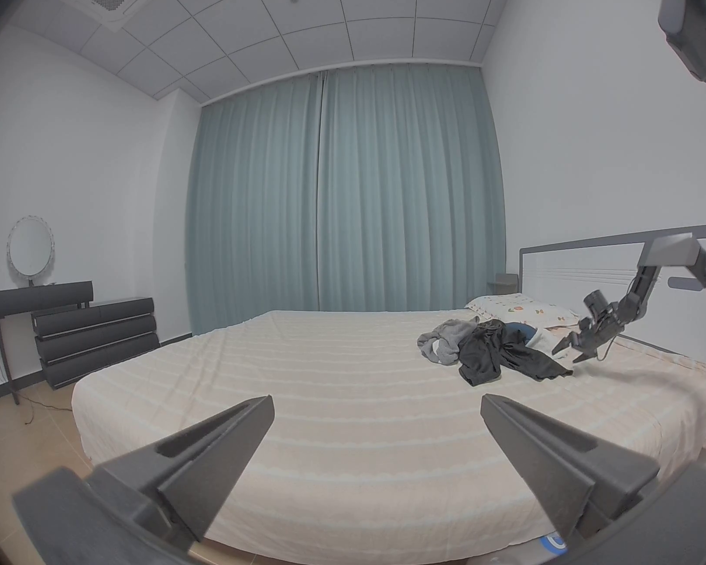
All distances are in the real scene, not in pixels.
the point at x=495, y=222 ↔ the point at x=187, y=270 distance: 3.24 meters
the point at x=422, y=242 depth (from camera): 1.87 meters
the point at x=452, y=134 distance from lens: 1.75 meters
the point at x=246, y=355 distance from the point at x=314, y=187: 1.65 meters
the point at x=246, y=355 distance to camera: 0.80 meters
